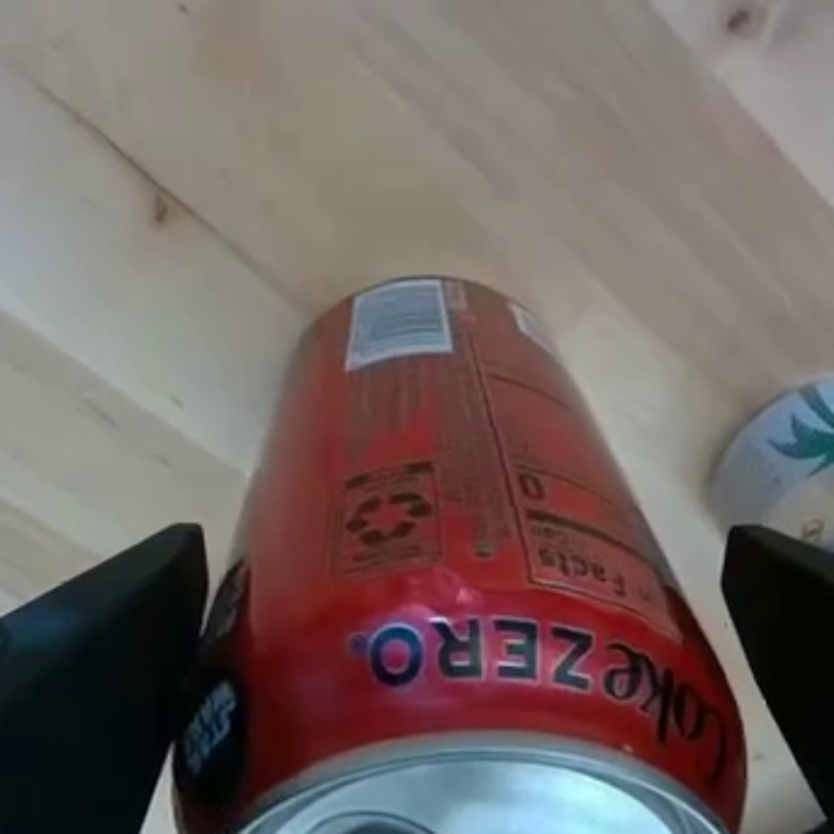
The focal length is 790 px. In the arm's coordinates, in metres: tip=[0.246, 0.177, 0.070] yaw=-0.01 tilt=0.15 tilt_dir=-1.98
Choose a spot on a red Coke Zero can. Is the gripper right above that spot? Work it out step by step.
Red Coke Zero can: at (465, 606)
Where the gripper would land: (488, 564)
Error right in the image ≈ -0.003 m
Error up in the image ≈ 0.017 m, ignoring height (the point only appears below the landing spot because of the viewpoint)
Image right, in the arm's axes = (cos(yaw), sin(yaw)) = (cos(-0.01), sin(-0.01)) = (1.000, -0.010)
Image up, in the arm's axes = (-sin(yaw), cos(yaw)) = (0.010, 1.000)
Move = error right × image right + error up × image up = -0.003 × (1.000, -0.010) + 0.017 × (0.010, 1.000) = (-0.003, 0.017) m
Target = tip + move = (0.246, 0.177) + (-0.003, 0.017) = (0.243, 0.194) m
Distance to move = √((-0.003)² + 0.017²) = 0.017 m
Lined up (within 0.02 m)? 0.017 < 0.02, so yes
